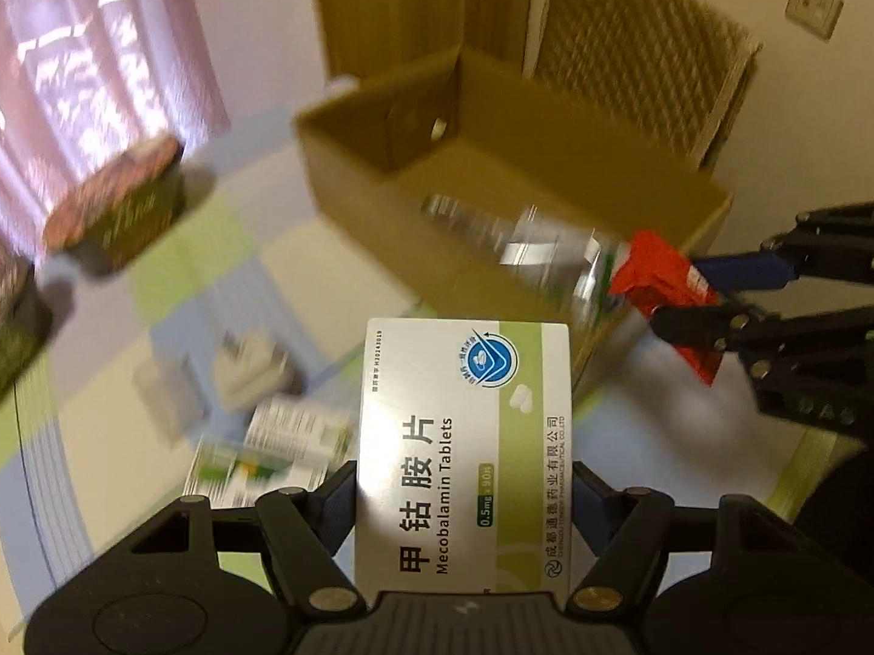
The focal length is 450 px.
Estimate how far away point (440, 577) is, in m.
0.123
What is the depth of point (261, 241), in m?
0.439
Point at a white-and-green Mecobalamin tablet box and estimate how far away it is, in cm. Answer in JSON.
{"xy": [464, 447], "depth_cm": 13.5}
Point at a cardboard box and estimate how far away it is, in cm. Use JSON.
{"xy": [476, 174], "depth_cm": 49.0}
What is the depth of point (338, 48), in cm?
58.4
